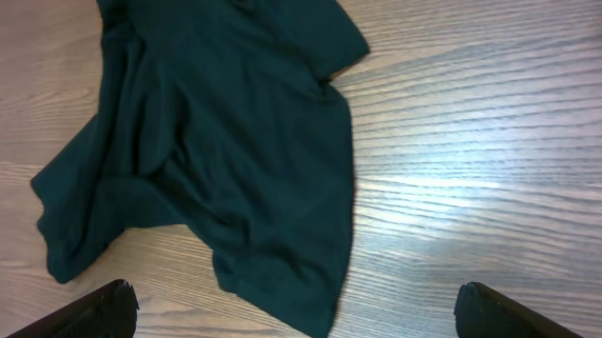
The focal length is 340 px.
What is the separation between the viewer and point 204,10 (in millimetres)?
405

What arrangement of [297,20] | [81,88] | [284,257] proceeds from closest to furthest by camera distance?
1. [284,257]
2. [297,20]
3. [81,88]

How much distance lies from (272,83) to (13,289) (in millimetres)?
559

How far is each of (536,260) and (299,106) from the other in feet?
0.811

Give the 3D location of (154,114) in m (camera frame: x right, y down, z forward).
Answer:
(-0.187, -0.070, 0.432)

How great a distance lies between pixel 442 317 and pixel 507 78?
0.690 ft

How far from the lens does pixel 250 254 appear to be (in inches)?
13.95

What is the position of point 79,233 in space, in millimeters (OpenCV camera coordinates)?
(-304, 88, 460)

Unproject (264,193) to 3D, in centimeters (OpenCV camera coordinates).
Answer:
(-3.9, 2.6, 36.3)

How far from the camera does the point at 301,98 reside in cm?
35.7

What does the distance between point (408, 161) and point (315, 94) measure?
0.370ft

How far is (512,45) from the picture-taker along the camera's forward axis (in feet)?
0.956

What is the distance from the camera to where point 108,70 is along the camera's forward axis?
1.489 ft

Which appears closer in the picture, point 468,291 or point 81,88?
point 468,291

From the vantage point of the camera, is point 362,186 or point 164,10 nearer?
point 362,186

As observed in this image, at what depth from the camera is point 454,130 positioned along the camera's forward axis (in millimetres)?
303

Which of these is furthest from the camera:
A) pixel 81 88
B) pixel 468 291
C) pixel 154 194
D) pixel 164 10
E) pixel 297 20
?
pixel 81 88

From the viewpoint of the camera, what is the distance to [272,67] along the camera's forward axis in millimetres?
371

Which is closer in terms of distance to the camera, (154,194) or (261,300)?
(261,300)

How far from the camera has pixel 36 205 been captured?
54.3 centimetres

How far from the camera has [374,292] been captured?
12.41 inches

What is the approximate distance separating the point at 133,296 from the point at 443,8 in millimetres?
341

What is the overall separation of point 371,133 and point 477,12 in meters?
0.140
